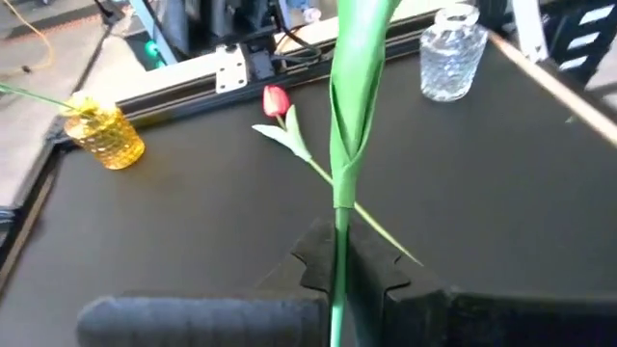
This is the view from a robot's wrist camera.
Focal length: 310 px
Say the depth of the spot at pixel <454, 226>. Measure in m. Answer: Looks like 0.297 m.
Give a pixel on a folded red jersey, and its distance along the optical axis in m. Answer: This photo doesn't show any folded red jersey.
Along the viewing direction, how far away is the held tulip near <339, 183>, in m? Answer: Somewhere near 0.092 m.
